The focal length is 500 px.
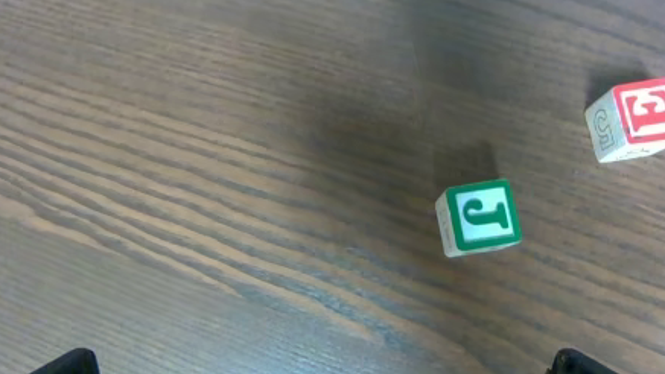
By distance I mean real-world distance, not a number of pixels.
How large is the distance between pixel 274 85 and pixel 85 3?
0.426 feet

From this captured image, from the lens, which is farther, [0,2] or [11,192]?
[0,2]

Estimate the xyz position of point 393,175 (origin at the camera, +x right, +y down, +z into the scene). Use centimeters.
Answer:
(3.2, -0.6, 26.5)

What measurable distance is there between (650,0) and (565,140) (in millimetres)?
97

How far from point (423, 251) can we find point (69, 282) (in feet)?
0.623

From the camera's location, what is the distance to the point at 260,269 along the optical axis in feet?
0.843

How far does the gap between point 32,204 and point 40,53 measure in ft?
0.302

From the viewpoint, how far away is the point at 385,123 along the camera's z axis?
0.892 ft

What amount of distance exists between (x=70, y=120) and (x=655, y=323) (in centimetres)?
32.9

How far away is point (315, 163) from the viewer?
0.269 m

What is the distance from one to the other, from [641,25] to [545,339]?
0.180 metres

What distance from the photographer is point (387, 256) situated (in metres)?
0.256

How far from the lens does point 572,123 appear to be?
267mm

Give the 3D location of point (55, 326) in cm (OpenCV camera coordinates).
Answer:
(-14.8, 7.4, 25.5)

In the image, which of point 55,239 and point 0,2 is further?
point 0,2

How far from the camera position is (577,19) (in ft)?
0.920

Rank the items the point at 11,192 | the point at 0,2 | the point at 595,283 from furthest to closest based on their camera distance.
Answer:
the point at 0,2, the point at 11,192, the point at 595,283

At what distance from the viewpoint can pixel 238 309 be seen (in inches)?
9.95

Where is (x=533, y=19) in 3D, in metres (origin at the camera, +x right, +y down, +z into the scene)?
(0.112, -0.094, 0.282)

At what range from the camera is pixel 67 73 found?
0.942ft

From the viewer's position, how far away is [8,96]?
0.286m

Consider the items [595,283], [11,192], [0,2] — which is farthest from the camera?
[0,2]

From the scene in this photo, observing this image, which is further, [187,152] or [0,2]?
[0,2]
